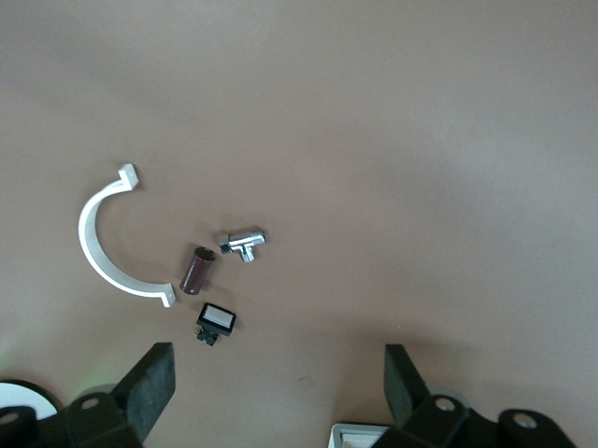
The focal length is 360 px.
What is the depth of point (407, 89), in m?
0.405
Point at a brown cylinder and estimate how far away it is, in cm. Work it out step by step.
Position in the image: (197, 269)
Endpoints: (188, 294), (207, 249)
Size in the image = √((207 - 188)² + (294 - 249)²) = 49 px
Actual size ≈ 6.7 cm
Distance from the camera = focal length × actual size / size in the image = 360 × 6.7 / 49 = 49.2 cm
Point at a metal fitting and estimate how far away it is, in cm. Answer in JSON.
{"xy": [244, 245], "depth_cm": 46.6}
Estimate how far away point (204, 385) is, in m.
0.589
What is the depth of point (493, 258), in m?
0.490
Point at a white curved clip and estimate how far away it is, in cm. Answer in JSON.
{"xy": [97, 259], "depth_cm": 48.0}
